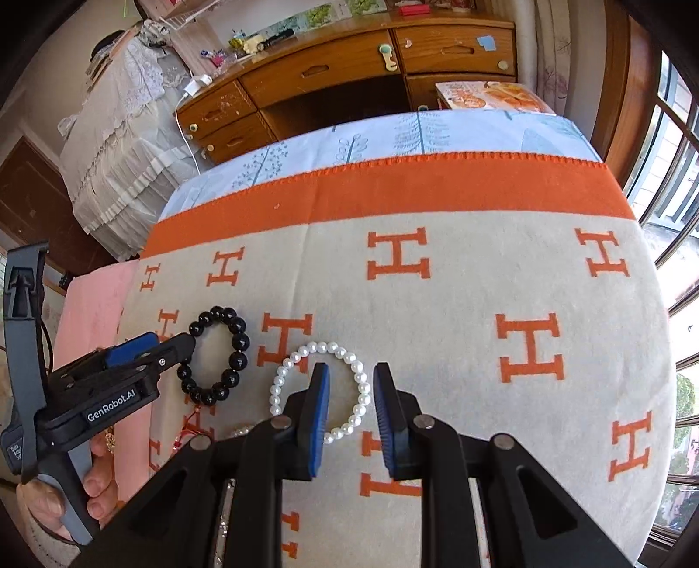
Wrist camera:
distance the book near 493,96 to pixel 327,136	0.420 m
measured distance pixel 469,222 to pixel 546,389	0.132 m
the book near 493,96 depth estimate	0.385 m
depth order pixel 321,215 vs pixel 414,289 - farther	pixel 321,215
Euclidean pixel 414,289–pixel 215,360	0.176 m
